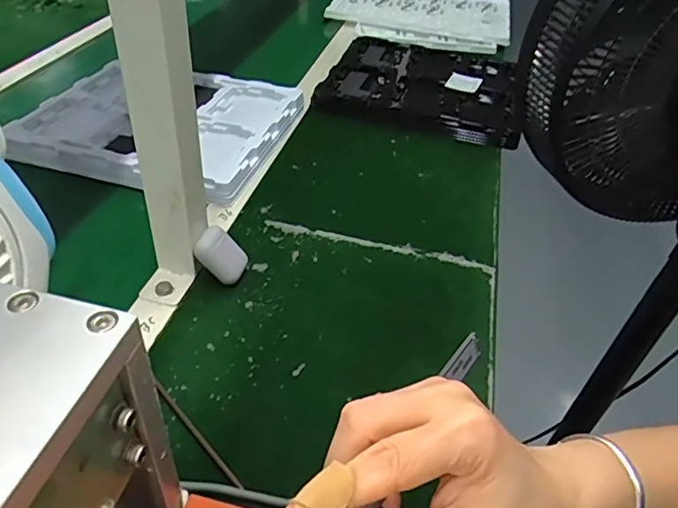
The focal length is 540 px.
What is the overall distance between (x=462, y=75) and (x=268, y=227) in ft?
1.542

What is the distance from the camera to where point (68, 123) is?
0.712m

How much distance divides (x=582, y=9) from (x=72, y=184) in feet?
1.897

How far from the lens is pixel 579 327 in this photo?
1028 millimetres

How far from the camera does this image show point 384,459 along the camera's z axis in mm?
196

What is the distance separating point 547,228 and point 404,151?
260 millimetres

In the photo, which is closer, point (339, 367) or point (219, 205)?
point (339, 367)

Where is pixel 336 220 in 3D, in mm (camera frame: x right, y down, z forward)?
(-3, -40, 643)

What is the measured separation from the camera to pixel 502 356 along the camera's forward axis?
1193 millimetres

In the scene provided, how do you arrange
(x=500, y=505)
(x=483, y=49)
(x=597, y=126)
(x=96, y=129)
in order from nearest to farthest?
1. (x=500, y=505)
2. (x=597, y=126)
3. (x=96, y=129)
4. (x=483, y=49)

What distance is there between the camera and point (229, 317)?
0.509m

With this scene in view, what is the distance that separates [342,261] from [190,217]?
165 millimetres

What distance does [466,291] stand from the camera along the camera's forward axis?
1.827 feet

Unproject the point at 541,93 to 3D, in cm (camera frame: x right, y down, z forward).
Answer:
(18.1, -14.4, 48.7)

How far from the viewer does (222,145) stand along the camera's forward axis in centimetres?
68.9

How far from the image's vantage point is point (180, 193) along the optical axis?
1.564 ft

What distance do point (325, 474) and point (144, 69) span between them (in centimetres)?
33.9

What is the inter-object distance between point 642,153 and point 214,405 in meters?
0.459

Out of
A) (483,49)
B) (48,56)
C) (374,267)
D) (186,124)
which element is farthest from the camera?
(483,49)

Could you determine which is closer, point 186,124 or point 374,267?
point 186,124

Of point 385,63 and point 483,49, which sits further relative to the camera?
point 483,49

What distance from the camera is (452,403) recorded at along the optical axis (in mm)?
223

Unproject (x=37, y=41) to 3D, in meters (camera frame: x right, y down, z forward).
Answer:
(-0.516, -0.364, 0.933)
